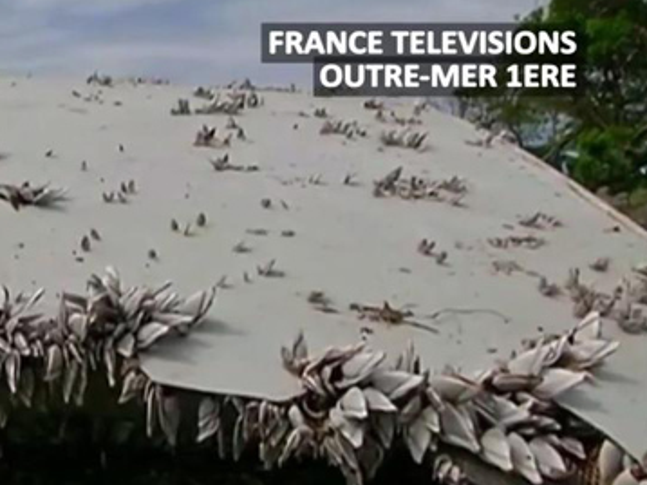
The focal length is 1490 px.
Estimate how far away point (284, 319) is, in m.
1.387
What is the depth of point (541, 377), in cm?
128.1
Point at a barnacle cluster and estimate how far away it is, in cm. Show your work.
Location: (420, 189)
Edge pixels: (373, 185), (468, 190)
Apparent span = √((468 - 373)² + (190 - 185)²) = 95 px
Physical span ≈ 11.0 cm
Distance from the camera = focal length × physical span / apparent span = 1490 × 11.0 / 95 = 172.5 cm
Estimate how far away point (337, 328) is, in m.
1.374
